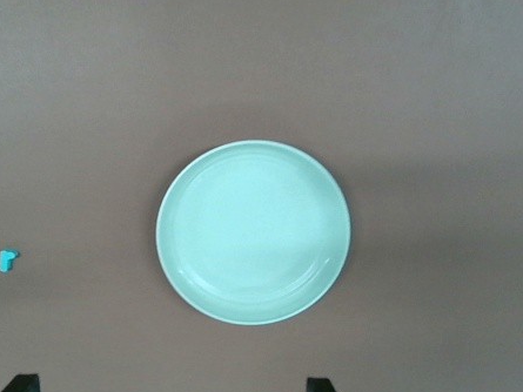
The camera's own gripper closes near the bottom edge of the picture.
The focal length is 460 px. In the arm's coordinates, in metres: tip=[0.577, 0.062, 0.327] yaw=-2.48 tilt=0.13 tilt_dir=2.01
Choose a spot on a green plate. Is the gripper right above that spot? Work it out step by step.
Green plate: at (253, 235)
Spot straight below the gripper: (202, 204)
Gap right in the picture ~ 0.053 m
Gap up in the picture ~ -0.033 m
Picture right, in the arm's axes = (cos(yaw), sin(yaw)) = (cos(-2.48), sin(-2.48)) = (-0.789, -0.614)
Picture up, in the arm's axes = (-sin(yaw), cos(yaw)) = (0.614, -0.789)
Move = gap right * picture right + gap up * picture up = 0.053 * (-0.789, -0.614) + (-0.033) * (0.614, -0.789) = (-0.062, -0.007) m
Goal = tip + move = (0.577, 0.062) + (-0.062, -0.007) = (0.515, 0.055) m
Length of the move = sqrt((-0.062)**2 + (-0.007)**2) = 0.062 m
Lined up (within 0.02 m)? 0.062 >= 0.02, so no
